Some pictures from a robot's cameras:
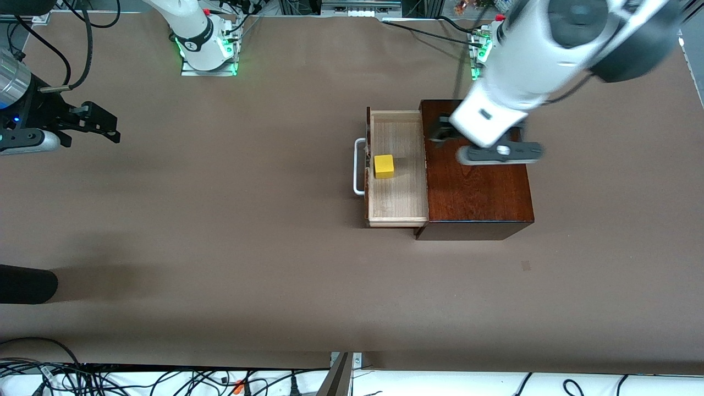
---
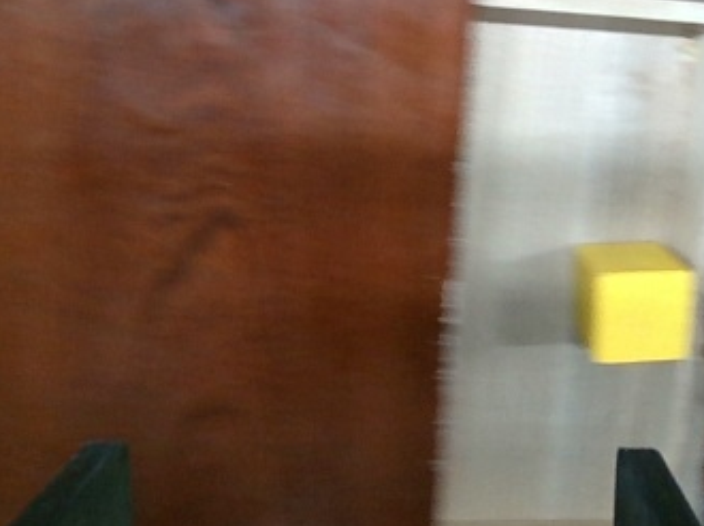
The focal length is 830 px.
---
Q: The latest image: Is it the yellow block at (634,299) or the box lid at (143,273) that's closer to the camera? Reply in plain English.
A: Between the yellow block at (634,299) and the box lid at (143,273), the lens is nearest to the box lid.
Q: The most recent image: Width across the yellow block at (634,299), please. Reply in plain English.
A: The true width of the yellow block at (634,299) is 6.1 centimeters.
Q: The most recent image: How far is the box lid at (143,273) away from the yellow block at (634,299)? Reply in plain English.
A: The vector from the box lid at (143,273) to the yellow block at (634,299) has a length of 23.8 centimeters.
